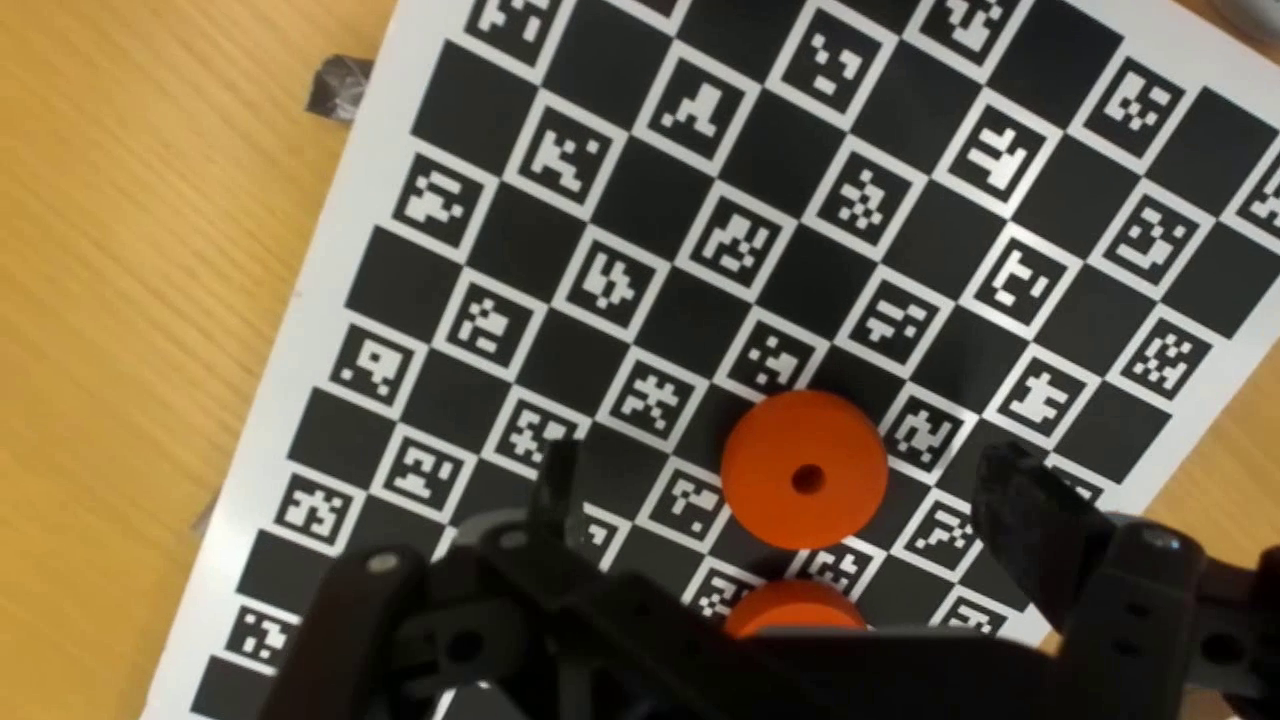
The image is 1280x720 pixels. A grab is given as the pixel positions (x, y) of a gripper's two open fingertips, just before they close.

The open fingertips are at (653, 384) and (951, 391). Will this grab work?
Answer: No

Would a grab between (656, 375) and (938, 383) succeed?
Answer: No

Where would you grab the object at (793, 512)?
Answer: [[684, 516], [918, 403]]

